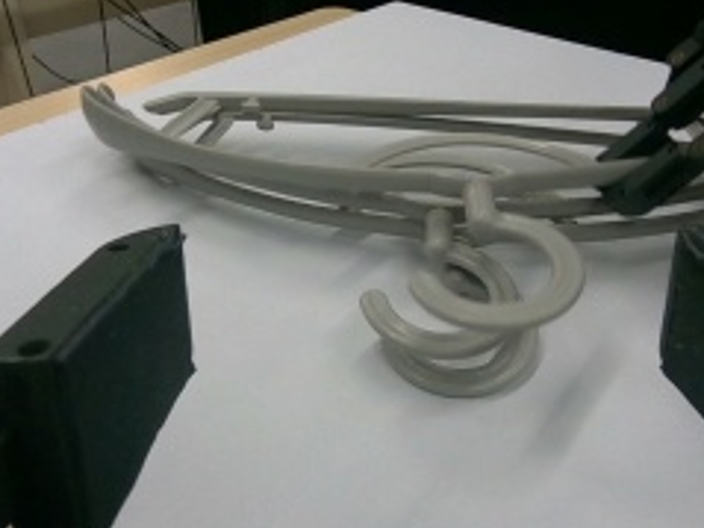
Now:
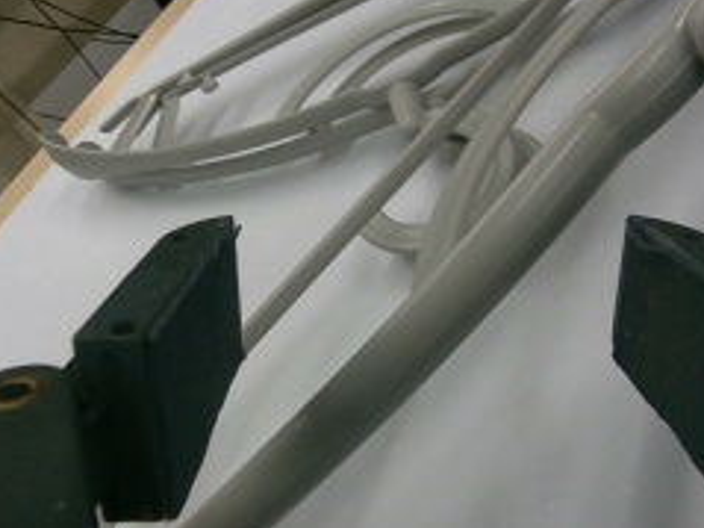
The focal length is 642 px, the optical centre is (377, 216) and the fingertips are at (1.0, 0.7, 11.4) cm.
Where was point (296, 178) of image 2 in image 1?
[303, 237]
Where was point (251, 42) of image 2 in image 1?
[318, 110]
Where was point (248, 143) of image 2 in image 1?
[282, 182]
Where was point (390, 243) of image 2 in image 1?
[382, 326]
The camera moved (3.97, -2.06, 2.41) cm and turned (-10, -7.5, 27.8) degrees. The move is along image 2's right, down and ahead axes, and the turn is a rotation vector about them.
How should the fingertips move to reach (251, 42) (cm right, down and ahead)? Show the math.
Same point in image 1: (318, 110)
Lens distortion: small
Without the rotation = (318, 110) rotated by (10, 7.5, -27.8) degrees = (327, 18)
Parallax in x = 327 - 251 = 76 px
Pixels from centre = 327 - 377 = -50 px
Depth = (focal length * move right - pixels from centre * move ahead) / parallax = (642 * 3.97 - (-50) * 2.41) / 76 = (2548.74 - (-120.5)) / 76 = 2669.24 / 76 = 35.1 cm
Right of the camera = (x - centre x) * depth / focal length = (251 - 377) * 35.1 / 642 = -6.9 cm
Down from the camera = (y - centre y) * depth / focal length = (42 - 216) * 35.1 / 642 = -9.5 cm
From the fingertips = (right, down, depth) - fingertips = (-6.9, -9.5, 35.1) - (1.0, 0.7, 11.4) = (-7.9, -10.2, 23.7) cm
Between the fingers? no
